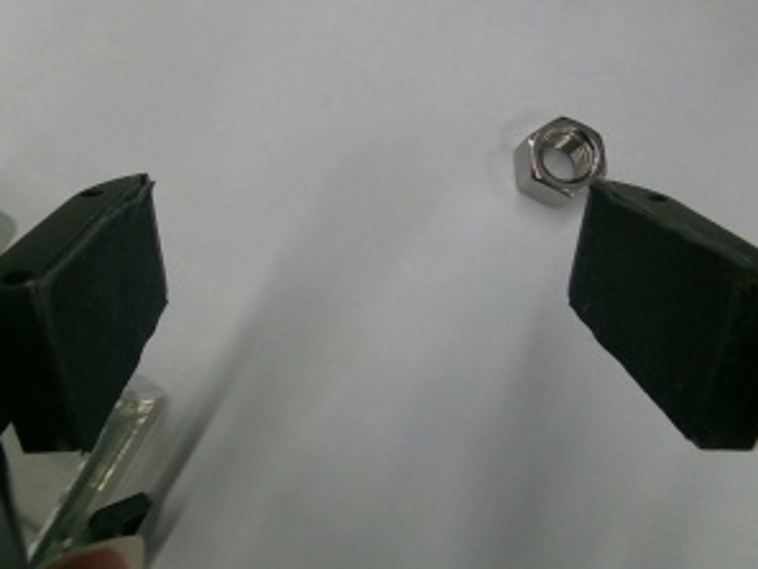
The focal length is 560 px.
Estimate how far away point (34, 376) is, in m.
0.072
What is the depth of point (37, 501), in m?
0.135
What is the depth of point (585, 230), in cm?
10.1
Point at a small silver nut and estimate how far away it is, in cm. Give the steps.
Position in the image: (567, 139)
Edge pixels: (518, 188), (599, 135)
Apparent size = sqrt((599 - 518)^2 + (188 - 135)^2) = 97 px
Actual size: about 2.5 cm
Distance = focal length * actual size / apparent size = 560 * 2.5 / 97 = 14.4 cm
